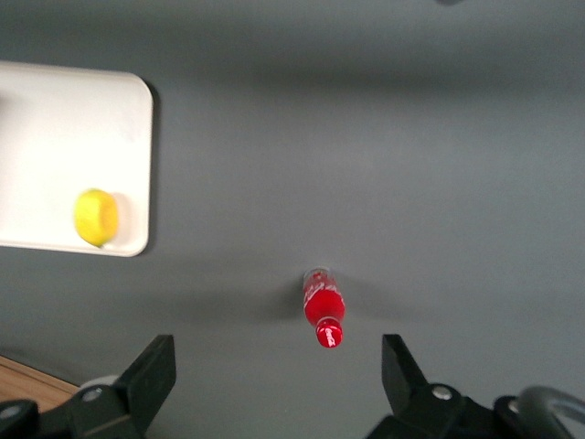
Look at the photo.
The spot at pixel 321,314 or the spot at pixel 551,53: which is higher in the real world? The spot at pixel 321,314 is higher.
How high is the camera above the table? It's 20.7 inches up.
